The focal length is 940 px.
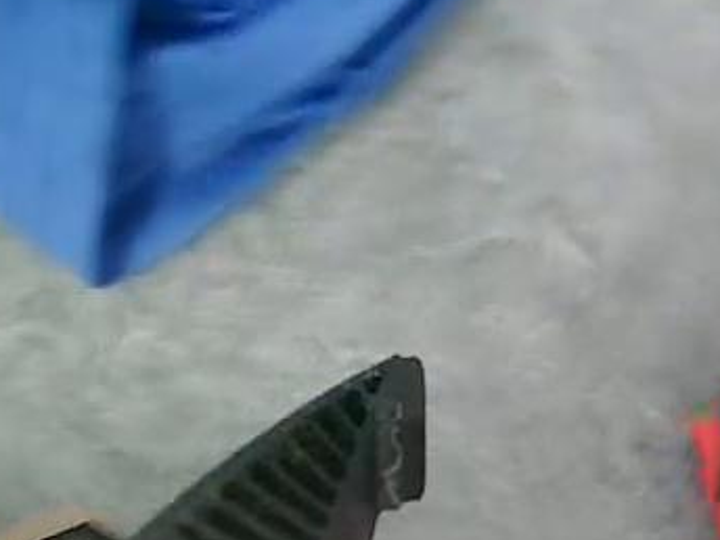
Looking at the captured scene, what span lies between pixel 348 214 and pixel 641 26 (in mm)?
87

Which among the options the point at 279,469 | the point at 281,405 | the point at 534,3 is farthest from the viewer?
the point at 281,405

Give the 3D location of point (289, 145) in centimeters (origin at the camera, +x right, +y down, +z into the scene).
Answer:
(-1.7, -3.1, 23.6)

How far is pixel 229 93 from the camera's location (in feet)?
0.761

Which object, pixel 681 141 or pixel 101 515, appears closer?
pixel 681 141

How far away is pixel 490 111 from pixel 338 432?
12.9 centimetres

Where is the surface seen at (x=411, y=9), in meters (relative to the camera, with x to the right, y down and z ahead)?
(0.012, -0.063, 0.225)

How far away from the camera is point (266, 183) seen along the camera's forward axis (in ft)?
0.789

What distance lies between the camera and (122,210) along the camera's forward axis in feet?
0.790

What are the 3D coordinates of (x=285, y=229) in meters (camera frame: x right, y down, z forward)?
(-0.019, -0.010, 0.244)

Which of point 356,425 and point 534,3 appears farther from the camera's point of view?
point 534,3

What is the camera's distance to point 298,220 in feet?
0.798

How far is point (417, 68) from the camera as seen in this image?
0.229 metres

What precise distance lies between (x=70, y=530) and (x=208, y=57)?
0.447ft

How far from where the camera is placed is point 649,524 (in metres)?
0.266

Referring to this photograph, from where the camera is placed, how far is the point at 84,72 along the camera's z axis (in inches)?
8.93

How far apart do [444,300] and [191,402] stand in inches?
2.85

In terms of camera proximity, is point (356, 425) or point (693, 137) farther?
point (693, 137)

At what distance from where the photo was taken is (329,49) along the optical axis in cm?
22.8

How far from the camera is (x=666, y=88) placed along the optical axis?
227 mm

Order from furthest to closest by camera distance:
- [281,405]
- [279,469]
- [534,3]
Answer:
1. [281,405]
2. [534,3]
3. [279,469]

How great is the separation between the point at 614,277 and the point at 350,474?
14.9cm

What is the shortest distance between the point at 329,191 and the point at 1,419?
0.349ft
